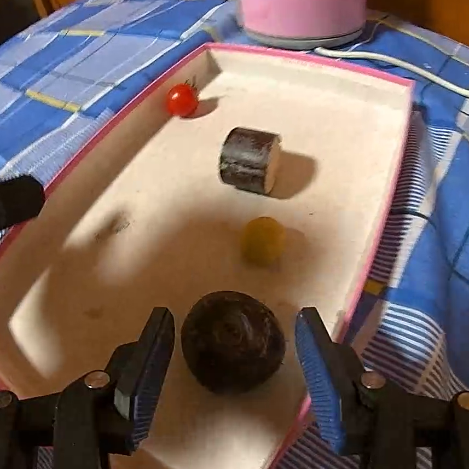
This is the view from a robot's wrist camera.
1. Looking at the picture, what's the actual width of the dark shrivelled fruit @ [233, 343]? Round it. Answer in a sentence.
From the image, the width of the dark shrivelled fruit @ [233, 343] is estimated at 4 cm.
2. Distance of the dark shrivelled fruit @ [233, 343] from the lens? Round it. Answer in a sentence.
The estimated depth of the dark shrivelled fruit @ [233, 343] from the camera is 13 cm.
